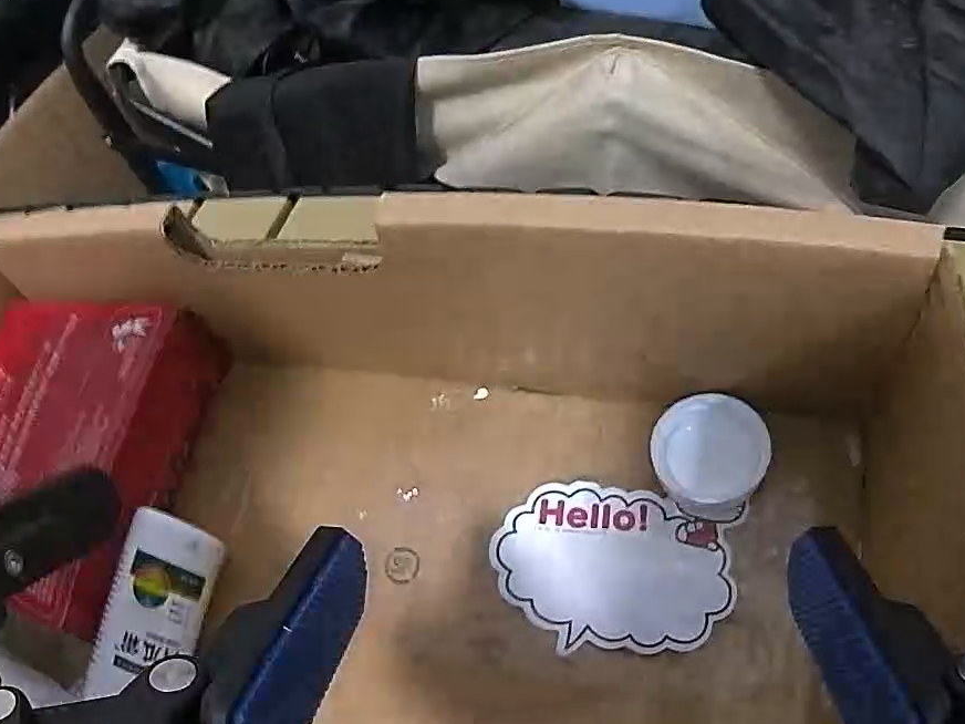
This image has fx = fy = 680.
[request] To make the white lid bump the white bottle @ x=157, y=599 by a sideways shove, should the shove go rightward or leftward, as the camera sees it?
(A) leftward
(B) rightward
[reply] A
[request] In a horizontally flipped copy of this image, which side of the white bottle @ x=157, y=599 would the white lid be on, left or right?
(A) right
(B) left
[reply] B
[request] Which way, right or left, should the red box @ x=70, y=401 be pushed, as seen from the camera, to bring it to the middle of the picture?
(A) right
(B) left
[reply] A
